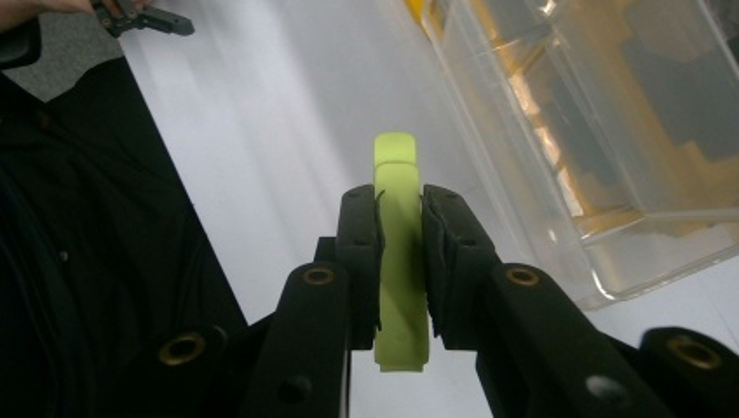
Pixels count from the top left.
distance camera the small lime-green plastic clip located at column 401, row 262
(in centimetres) 9.3
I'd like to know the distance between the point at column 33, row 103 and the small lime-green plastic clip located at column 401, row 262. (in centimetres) 63.9
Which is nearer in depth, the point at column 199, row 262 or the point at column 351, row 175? point at column 351, row 175
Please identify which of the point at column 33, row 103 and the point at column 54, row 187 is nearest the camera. point at column 54, row 187
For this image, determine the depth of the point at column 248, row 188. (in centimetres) 42.0
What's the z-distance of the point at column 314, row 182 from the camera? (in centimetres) 41.8
